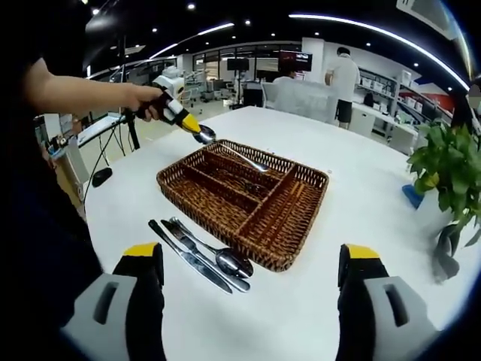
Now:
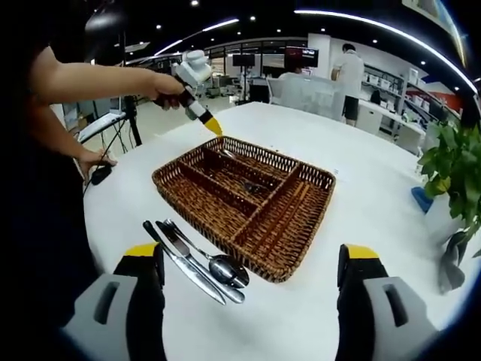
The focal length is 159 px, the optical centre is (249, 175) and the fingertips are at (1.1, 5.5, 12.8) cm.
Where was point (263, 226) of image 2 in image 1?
[264, 221]
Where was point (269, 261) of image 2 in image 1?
[270, 252]
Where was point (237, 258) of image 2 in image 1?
[242, 250]
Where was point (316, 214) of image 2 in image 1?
[311, 210]
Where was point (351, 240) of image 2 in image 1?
[348, 237]
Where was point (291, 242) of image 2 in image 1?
[289, 235]
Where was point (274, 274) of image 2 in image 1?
[277, 261]
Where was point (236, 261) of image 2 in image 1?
[241, 254]
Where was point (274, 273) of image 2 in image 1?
[277, 260]
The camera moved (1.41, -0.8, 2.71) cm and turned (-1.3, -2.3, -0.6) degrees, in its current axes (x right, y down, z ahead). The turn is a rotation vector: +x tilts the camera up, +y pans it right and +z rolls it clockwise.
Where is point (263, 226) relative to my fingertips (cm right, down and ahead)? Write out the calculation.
Same point in image 1: (264, 221)
Lens distortion: small
With the camera's turn undone = (264, 221) rotated by (1.3, 2.3, 0.6) degrees = (270, 218)
Shift in y = 218 - 226 = -8 px, too small to triangulate
Estimated depth ≈ 27.7 cm
Right of the camera ≈ 2.6 cm
Down from the camera ≈ 9.2 cm
From the fingertips = (right, down, depth) - fingertips = (2.6, 9.2, 27.7) - (1.1, 5.5, 12.8) = (1.5, 3.7, 14.9) cm
Between the fingers? no
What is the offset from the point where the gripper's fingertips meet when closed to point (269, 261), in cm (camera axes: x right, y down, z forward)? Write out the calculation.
Same point in image 1: (270, 252)
Lens distortion: too large to triangulate
Estimated depth ≈ 22.5 cm
Right of the camera ≈ 3.2 cm
Down from the camera ≈ 13.7 cm
From the fingertips = (right, down, depth) - fingertips = (3.2, 13.7, 22.5) - (1.1, 5.5, 12.8) = (2.1, 8.2, 9.7) cm
Between the fingers? no
